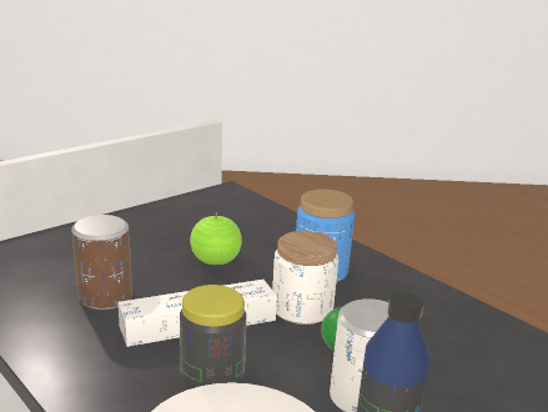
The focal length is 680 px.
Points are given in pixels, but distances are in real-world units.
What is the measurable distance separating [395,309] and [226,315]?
0.197m

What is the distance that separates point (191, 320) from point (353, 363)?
0.177 m

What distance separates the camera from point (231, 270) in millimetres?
1013

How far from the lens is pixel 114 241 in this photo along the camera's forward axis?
85.7cm

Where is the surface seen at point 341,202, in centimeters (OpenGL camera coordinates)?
(9.4, 0.4, -95.9)

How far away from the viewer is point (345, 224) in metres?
0.952

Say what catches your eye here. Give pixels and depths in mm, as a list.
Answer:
- bottle (392, 388): 604 mm
- can (102, 261): 859 mm
- jar (212, 335): 712 mm

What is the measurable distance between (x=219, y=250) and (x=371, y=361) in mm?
419

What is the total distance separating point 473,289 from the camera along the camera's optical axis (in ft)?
8.816

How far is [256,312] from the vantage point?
0.872 m

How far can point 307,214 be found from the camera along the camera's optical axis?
0.956 meters

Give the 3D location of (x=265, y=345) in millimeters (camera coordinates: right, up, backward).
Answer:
(-11, -173, -836)

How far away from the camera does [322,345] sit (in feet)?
2.765

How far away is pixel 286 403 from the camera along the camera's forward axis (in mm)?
707
